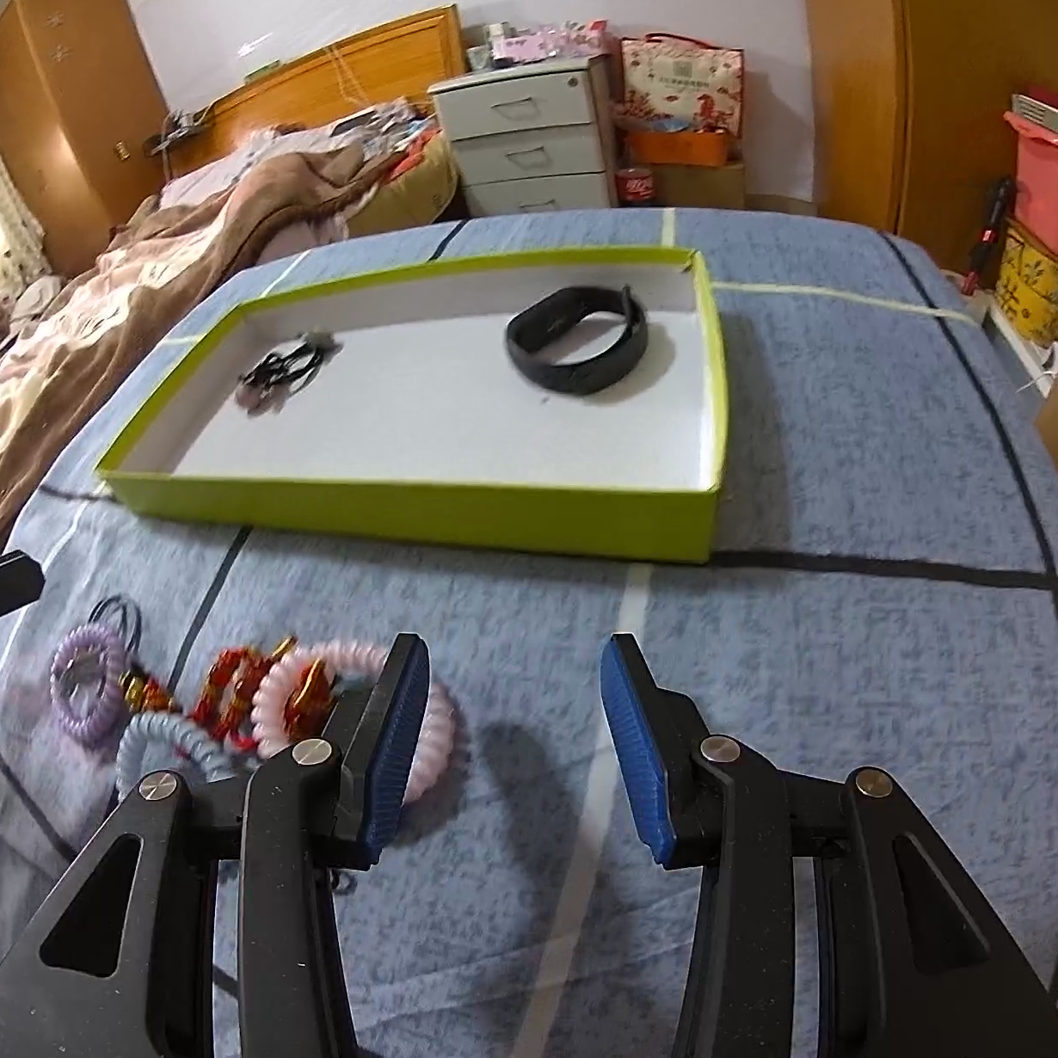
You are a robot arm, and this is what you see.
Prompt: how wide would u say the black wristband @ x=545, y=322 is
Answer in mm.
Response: 59

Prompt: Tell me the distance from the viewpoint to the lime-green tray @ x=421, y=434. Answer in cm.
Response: 21.1

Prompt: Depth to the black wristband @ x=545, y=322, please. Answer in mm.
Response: 221

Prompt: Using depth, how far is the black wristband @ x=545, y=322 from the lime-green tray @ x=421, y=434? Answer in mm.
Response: 74

